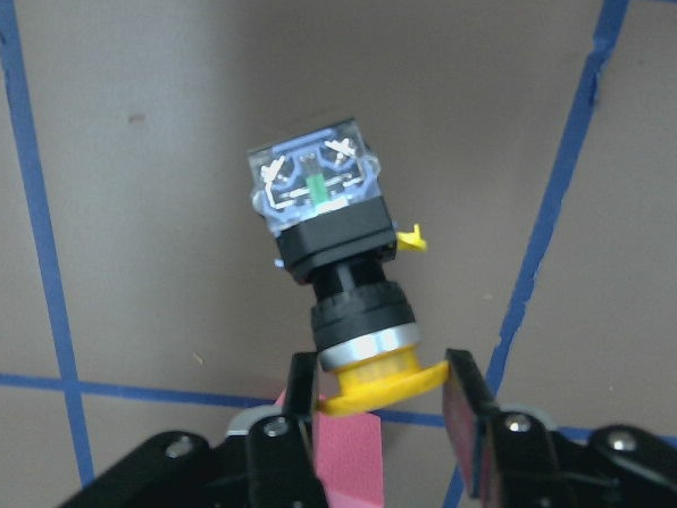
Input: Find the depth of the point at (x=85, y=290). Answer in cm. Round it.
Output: 27 centimetres.
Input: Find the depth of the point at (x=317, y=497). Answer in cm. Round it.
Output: 8 centimetres.
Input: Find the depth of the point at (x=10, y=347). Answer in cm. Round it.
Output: 28 centimetres.
